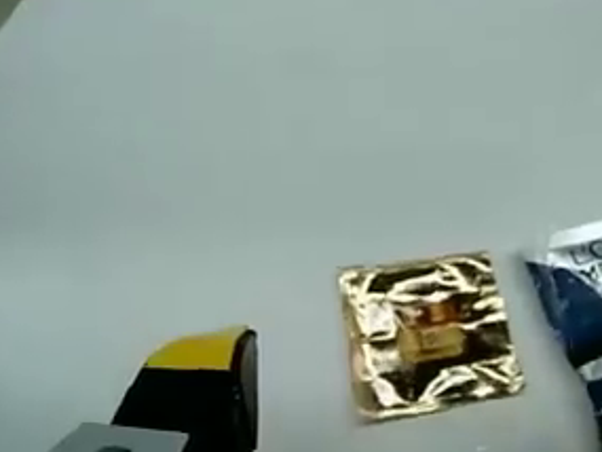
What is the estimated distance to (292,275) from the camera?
0.607ft

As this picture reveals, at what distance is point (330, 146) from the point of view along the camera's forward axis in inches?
8.65

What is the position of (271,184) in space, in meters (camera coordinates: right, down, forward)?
(-0.014, -0.019, 0.211)

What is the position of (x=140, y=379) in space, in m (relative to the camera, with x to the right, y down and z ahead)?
(-0.039, 0.036, 0.096)

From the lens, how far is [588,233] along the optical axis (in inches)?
6.82

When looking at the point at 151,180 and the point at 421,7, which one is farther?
the point at 421,7

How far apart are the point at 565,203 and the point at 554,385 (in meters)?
0.090

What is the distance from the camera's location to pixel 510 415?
14.3cm

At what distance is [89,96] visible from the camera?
0.859 feet

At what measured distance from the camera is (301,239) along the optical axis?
0.636 feet

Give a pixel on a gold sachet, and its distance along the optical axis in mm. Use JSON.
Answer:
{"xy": [429, 332], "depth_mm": 165}

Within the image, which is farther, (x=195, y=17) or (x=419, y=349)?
(x=195, y=17)

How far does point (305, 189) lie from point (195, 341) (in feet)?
0.366

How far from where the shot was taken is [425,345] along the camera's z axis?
16.3 centimetres

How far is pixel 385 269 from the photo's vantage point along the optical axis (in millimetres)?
182

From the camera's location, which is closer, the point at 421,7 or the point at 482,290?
the point at 482,290

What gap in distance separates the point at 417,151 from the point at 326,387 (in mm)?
121

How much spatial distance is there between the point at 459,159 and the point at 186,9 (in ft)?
0.767
